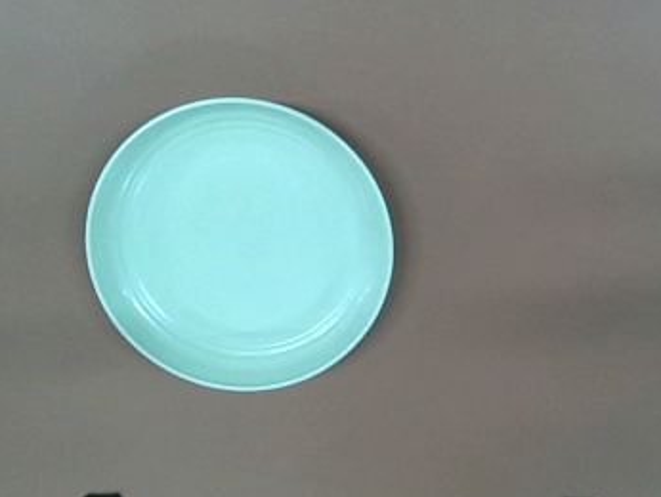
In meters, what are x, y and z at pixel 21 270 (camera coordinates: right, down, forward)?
(-0.211, 0.015, 0.529)

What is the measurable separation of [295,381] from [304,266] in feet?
0.259

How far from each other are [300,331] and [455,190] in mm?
146

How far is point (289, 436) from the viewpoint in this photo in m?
0.554

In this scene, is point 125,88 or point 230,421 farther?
point 230,421

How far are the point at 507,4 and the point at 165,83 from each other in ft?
0.736

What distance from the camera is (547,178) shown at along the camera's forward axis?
19.19 inches

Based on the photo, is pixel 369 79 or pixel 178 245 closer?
pixel 369 79

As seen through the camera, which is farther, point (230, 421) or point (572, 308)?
point (230, 421)

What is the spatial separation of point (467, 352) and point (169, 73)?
0.911 ft

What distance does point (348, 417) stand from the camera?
546 millimetres

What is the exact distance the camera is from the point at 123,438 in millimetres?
562

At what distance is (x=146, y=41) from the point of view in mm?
479

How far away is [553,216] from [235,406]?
0.869 feet

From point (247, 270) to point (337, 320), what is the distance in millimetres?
70

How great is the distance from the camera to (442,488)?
1.833ft

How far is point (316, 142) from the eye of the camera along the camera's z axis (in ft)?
1.571

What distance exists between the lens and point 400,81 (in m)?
0.476

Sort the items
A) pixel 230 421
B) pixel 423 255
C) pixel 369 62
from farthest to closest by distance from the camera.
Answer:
pixel 230 421 > pixel 423 255 > pixel 369 62

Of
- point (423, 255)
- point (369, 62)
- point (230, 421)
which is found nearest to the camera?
point (369, 62)

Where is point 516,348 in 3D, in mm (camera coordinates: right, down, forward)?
(134, 72, 523)

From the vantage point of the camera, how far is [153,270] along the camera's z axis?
1.694 ft

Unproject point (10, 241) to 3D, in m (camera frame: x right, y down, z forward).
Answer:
(-0.217, -0.005, 0.524)
